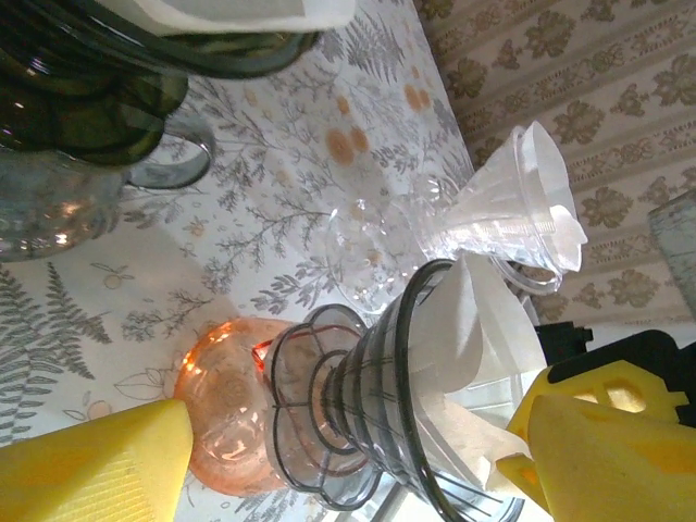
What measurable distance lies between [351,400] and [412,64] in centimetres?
56.7

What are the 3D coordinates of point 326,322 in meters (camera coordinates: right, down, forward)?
(-0.013, 0.031, 0.217)

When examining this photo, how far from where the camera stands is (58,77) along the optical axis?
13.4 centimetres

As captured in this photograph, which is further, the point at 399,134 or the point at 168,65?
the point at 399,134

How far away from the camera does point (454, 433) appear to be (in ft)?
0.428

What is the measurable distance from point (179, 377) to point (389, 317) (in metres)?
0.148

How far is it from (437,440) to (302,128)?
31.7cm

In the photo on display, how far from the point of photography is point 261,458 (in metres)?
0.272

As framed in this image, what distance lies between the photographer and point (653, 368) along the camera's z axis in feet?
0.399

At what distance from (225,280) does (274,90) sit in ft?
0.595

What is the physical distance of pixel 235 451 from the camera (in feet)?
0.850

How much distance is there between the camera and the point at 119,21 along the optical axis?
79 mm

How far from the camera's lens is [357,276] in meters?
0.392

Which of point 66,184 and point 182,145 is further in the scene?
point 182,145

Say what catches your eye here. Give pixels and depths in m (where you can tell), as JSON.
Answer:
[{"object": "dripper", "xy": [359, 430], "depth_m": 0.164}, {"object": "clear cone", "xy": [511, 207]}, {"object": "dark glass", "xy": [87, 98]}, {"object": "orange saucer", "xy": [223, 408], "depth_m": 0.260}, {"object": "clear glass", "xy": [370, 245]}]

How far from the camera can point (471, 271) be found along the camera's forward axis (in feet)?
0.624

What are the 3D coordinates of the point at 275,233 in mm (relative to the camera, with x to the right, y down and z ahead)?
(-59, -22, 329)

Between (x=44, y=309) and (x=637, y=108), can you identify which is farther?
(x=637, y=108)
